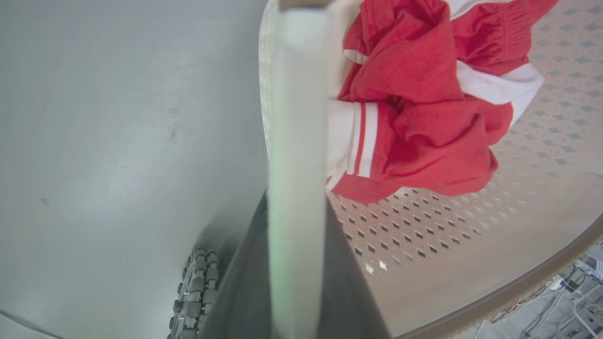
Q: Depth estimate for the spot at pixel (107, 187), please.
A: 37.2 cm
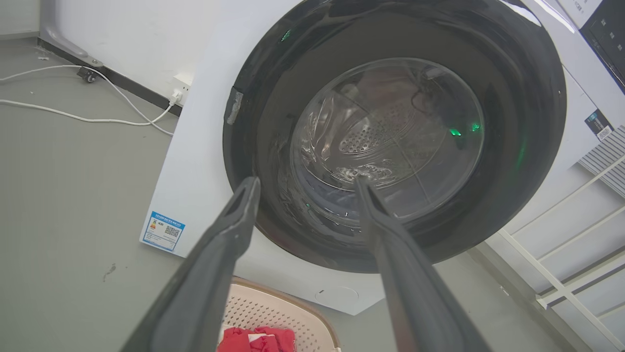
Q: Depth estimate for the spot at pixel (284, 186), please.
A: 40.7 cm
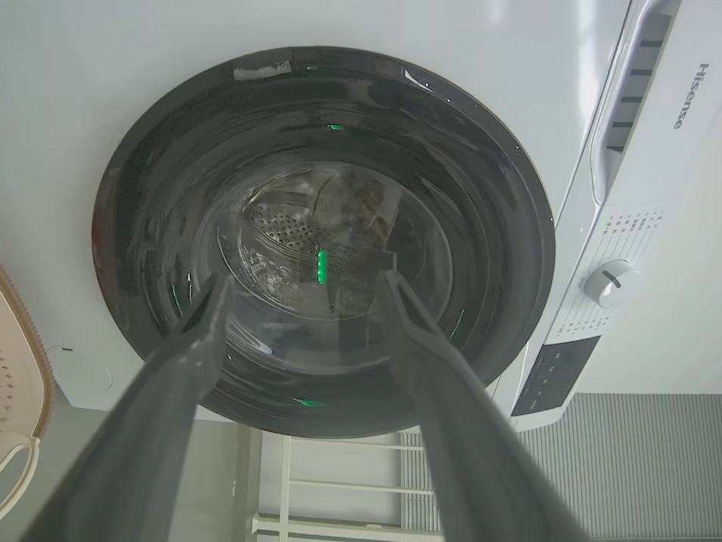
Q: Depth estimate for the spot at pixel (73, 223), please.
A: 38.7 cm
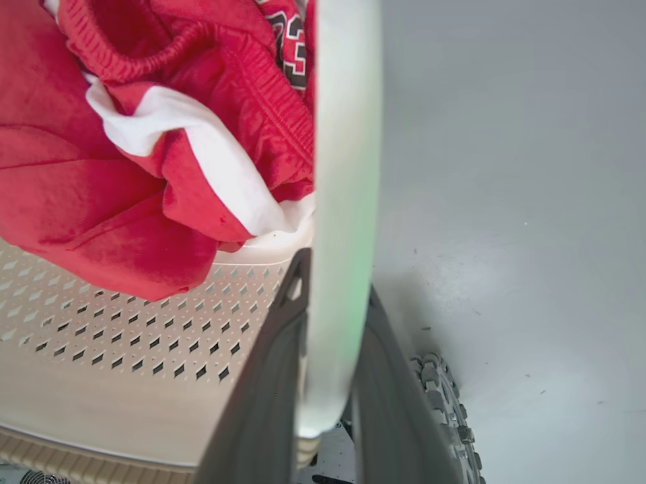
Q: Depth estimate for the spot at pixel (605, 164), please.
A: 35.1 cm
